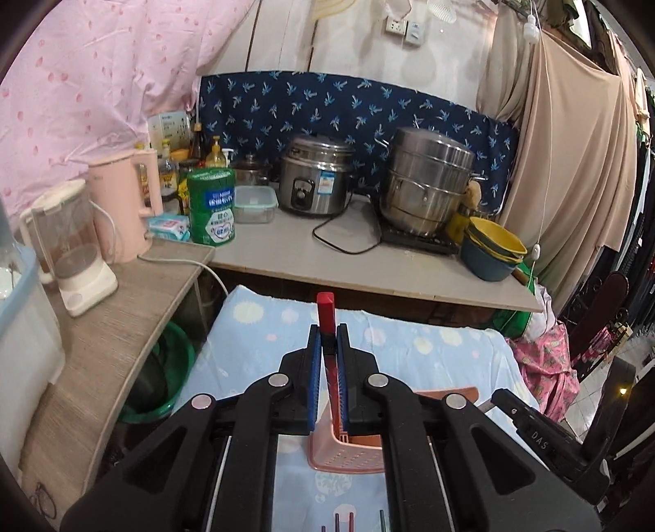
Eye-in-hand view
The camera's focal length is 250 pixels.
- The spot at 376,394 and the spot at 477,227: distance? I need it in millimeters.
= 785
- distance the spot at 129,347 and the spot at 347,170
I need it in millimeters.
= 768
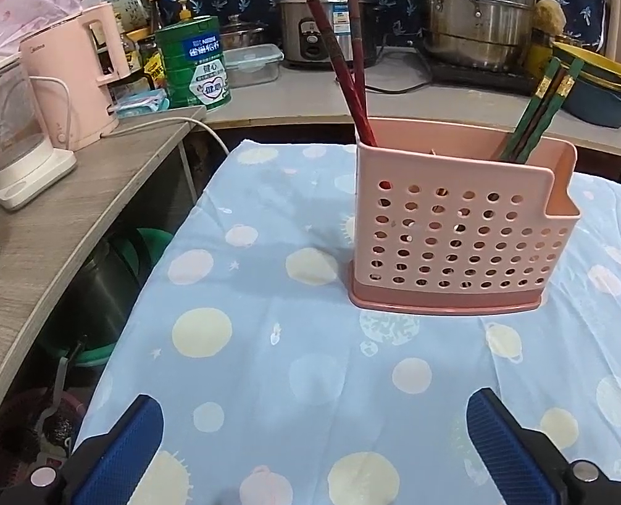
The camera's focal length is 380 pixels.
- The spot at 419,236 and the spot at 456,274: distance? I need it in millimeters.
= 50
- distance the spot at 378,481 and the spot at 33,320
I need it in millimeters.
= 317
